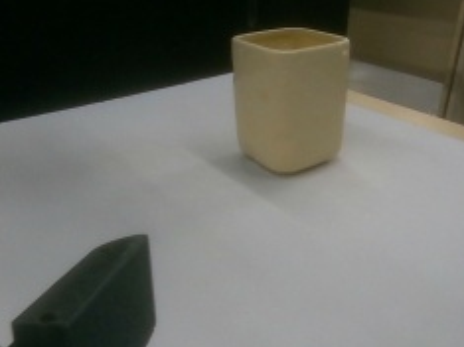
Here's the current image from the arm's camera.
Query: Work out how long the cream square cup at column 291, row 99 is. Report lengths in centimeters. Format: JSON
Result: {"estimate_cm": 14.3}
Query: open gripper how much for the cream square cup at column 291, row 99 (centimeters)? Format: JSON
Result: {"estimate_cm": 9.9}
Query: How far back from the lens is the white table at column 273, row 288 (centimeters)? Format: JSON
Result: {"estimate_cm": 27.5}
